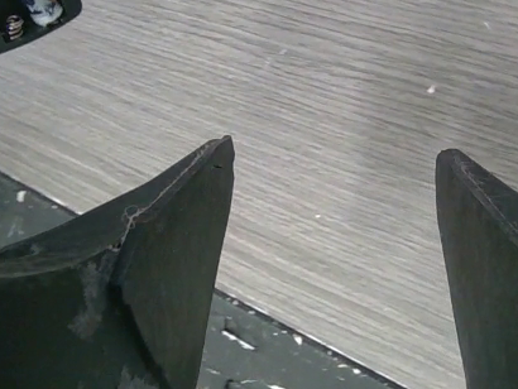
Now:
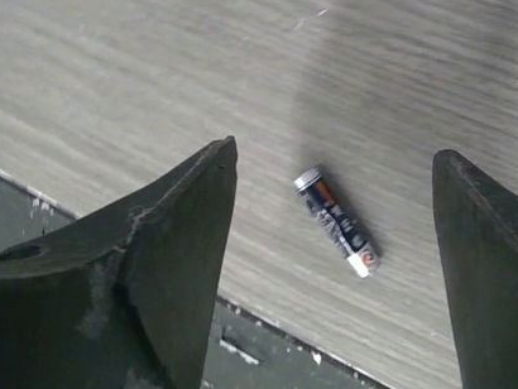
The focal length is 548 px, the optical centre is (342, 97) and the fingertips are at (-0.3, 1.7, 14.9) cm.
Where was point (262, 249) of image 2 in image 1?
[249, 246]
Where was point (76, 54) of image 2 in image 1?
[111, 101]
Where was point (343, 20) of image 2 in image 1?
[297, 56]
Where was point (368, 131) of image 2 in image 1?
[322, 141]
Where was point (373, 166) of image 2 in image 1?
[327, 168]
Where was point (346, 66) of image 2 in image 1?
[302, 91]
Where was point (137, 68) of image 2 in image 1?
[154, 107]
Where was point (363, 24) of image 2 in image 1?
[311, 58]
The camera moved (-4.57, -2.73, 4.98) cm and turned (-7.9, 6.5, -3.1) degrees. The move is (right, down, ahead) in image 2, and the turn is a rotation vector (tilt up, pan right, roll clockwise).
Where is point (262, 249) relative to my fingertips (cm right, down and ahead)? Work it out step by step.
Same point in image 1: (249, 246)
Lens distortion: small
Without the rotation = (249, 246) rotated by (7.9, -6.5, 3.1) degrees = (181, 163)
Shift in y = 163 - 249 = -86 px
Pixels from centre = 163 - 97 = 66 px
Depth = (focal length * move down - pixels from centre * move ahead) / shift = (548 * (-2.73) - 66 * 4.98) / (-86) = (-1496.04 - 328.68) / (-86) = -1824.72 / (-86) = 21.2 cm
Right of the camera = (x - centre x) * depth / focal length = (262 - 342) * 21.2 / 548 = -3.1 cm
Down from the camera = (y - centre y) * depth / focal length = (249 - 97) * 21.2 / 548 = 5.9 cm
From the fingertips = (right, down, depth) - fingertips = (-3.1, 5.9, 21.2) - (-0.3, 1.7, 14.9) = (-2.8, 4.2, 6.3) cm
Between the fingers? no
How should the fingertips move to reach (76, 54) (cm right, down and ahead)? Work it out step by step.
Same point in image 1: (111, 101)
Lens distortion: small
Without the rotation = (111, 101) rotated by (7.9, -6.5, 3.1) degrees = (33, 8)
Shift in y = 8 - 54 = -46 px
Pixels from centre = 8 - 97 = -89 px
Depth = (focal length * move down - pixels from centre * move ahead) / shift = (548 * (-2.73) - (-89) * 4.98) / (-46) = (-1496.04 - (-443.22)) / (-46) = -1052.82 / (-46) = 22.9 cm
Right of the camera = (x - centre x) * depth / focal length = (76 - 342) * 22.9 / 548 = -11.1 cm
Down from the camera = (y - centre y) * depth / focal length = (54 - 97) * 22.9 / 548 = -1.8 cm
From the fingertips = (right, down, depth) - fingertips = (-11.1, -1.8, 22.9) - (-0.3, 1.7, 14.9) = (-10.8, -3.5, 8.0) cm
Between the fingers? no
